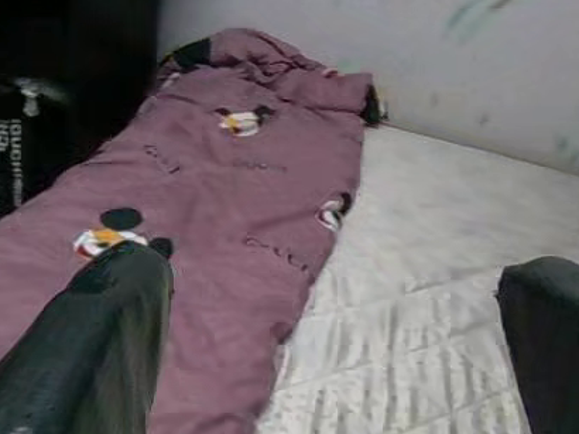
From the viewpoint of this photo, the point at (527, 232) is 103 centimetres away.
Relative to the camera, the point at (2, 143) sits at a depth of 120 centimetres.
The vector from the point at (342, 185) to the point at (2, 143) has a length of 72 centimetres.
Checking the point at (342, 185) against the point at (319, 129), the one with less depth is the point at (342, 185).
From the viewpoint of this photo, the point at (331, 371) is 64 centimetres away.
